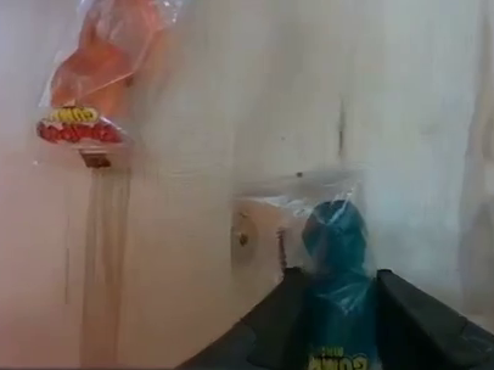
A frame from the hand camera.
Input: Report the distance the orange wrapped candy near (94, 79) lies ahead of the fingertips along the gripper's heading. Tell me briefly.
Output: The orange wrapped candy near (94, 79) is 25 millimeters ahead.
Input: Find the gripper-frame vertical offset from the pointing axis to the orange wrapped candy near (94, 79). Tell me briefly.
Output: Just 54 millimeters up.
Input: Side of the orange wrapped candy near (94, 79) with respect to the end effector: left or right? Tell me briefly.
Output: Pretty sure it's left.
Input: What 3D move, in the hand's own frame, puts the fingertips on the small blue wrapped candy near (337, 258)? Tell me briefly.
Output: 3 millimeters to the left, 14 millimeters up and 11 millimeters back.
